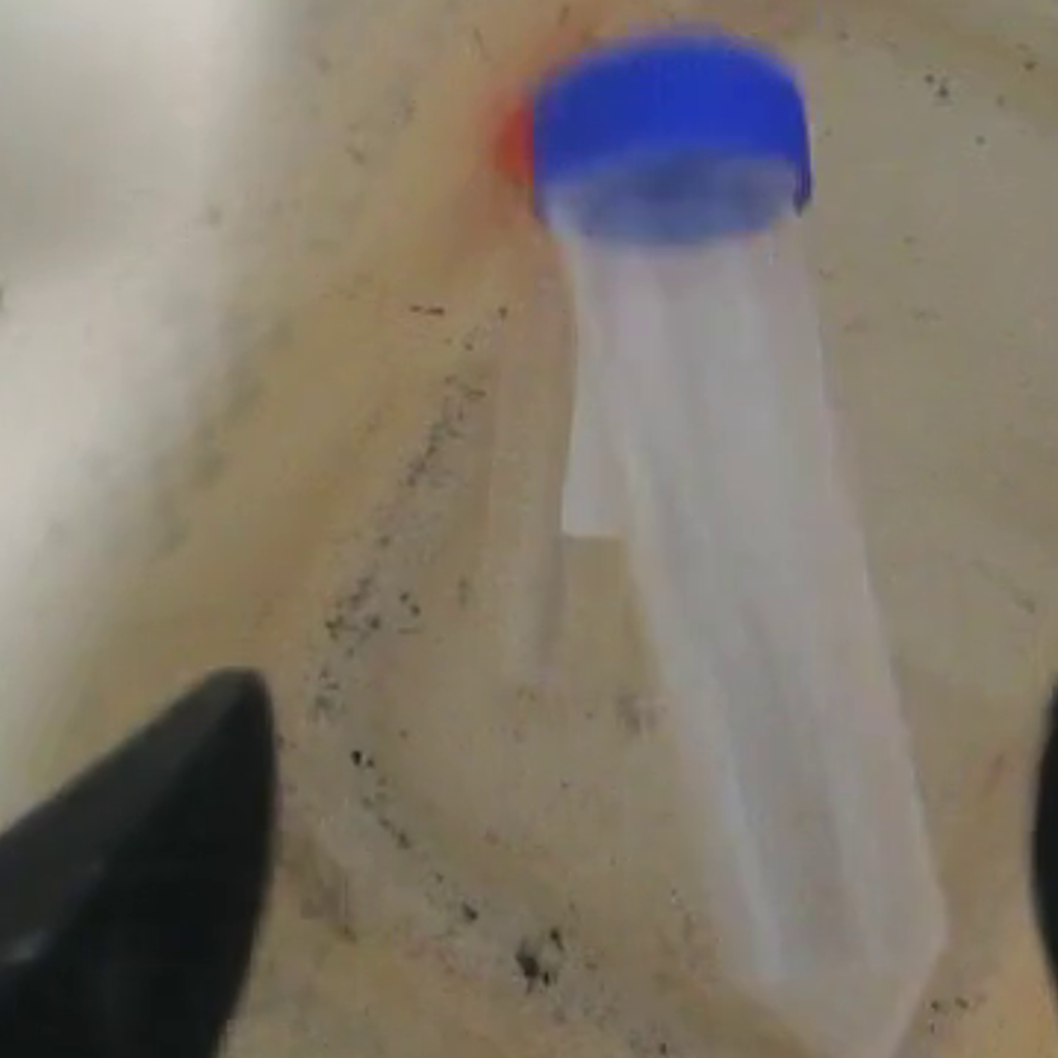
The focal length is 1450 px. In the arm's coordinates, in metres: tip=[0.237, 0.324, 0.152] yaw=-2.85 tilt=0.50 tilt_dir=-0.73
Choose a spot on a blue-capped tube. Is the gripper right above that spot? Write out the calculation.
Blue-capped tube: at (735, 635)
Where the gripper would land: (883, 620)
Error right in the picture ≈ -0.027 m
Error up in the picture ≈ -0.003 m
Picture right, in the arm's axes = (cos(yaw), sin(yaw)) = (cos(-2.85), sin(-2.85)) = (-0.958, -0.287)
Picture up, in the arm's axes = (-sin(yaw), cos(yaw)) = (0.287, -0.958)
Move = error right × picture right + error up × picture up = -0.027 × (-0.958, -0.287) + (-0.003) × (0.287, -0.958) = (0.025, 0.011) m
New position = tip + move = (0.237, 0.324) + (0.025, 0.011) = (0.262, 0.335) m
Length of the move = √(0.025² + 0.011²) = 0.027 m
Lined up (within 0.02 m)? 0.027 ≥ 0.02, so no
